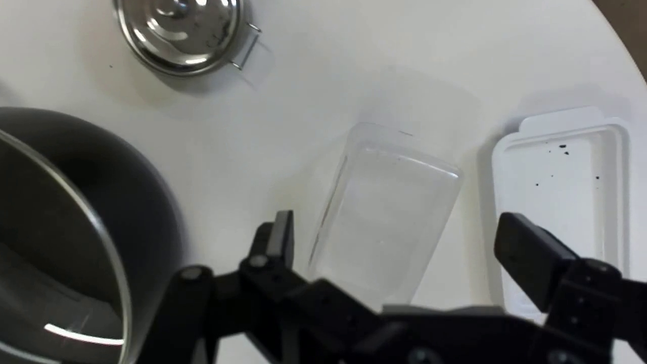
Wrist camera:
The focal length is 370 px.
Input: Kindly provide the distance between the white tray at x=561, y=199 and the plastic cover at x=386, y=218. Measure in m. Roughly is fine.
Output: 0.15 meters
Input: How much farther from the viewer is the white tray at x=561, y=199 than point x=574, y=308? Measure in m. Roughly is fine.
Output: 0.22 meters
Input: Say the depth of the plastic cover at x=386, y=218. Measure in m. Roughly is fine.
Output: 0.33 meters
